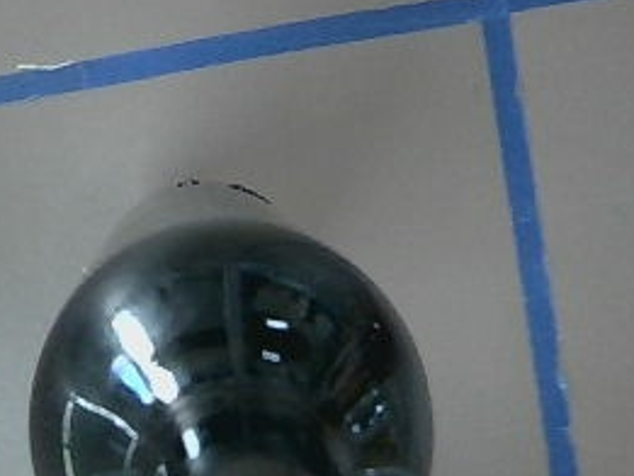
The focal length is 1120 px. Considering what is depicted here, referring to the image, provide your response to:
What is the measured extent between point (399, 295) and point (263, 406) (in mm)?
223

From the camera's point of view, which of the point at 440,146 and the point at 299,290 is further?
the point at 440,146

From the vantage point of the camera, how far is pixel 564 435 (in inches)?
16.07

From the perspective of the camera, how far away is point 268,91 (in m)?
0.385

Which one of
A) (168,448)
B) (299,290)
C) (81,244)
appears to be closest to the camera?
(168,448)

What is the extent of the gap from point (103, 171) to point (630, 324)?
7.41 inches

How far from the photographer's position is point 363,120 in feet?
1.277

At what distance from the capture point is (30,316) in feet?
1.271

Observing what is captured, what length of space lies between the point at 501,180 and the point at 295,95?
0.076 metres

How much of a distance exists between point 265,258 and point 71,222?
0.621 ft

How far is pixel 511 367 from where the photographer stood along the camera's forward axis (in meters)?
0.404

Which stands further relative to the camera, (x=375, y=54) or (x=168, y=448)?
(x=375, y=54)

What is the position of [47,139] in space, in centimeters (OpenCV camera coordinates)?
(-9.3, -3.4, 38.1)

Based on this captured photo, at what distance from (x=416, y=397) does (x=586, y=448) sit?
207 millimetres

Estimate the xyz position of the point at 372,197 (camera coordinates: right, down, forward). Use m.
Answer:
(0.019, -0.014, 0.393)

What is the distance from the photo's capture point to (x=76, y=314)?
0.212 m

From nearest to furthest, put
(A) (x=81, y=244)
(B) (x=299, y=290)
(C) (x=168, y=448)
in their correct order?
(C) (x=168, y=448)
(B) (x=299, y=290)
(A) (x=81, y=244)

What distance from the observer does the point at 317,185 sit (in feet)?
1.281

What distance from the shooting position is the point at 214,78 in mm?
383

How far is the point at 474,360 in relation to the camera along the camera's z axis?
40.2cm

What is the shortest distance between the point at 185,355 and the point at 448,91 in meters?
0.219

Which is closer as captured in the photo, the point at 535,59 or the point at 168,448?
the point at 168,448

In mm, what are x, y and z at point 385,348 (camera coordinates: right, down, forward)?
(12, 20, 215)
